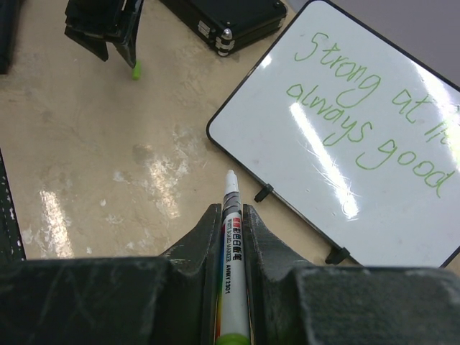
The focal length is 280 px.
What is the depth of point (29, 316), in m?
0.030
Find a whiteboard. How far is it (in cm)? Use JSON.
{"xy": [338, 120], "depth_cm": 44.5}
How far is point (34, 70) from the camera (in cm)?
49.1
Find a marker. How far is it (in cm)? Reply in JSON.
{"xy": [232, 320], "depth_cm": 8.4}
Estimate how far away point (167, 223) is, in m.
0.424
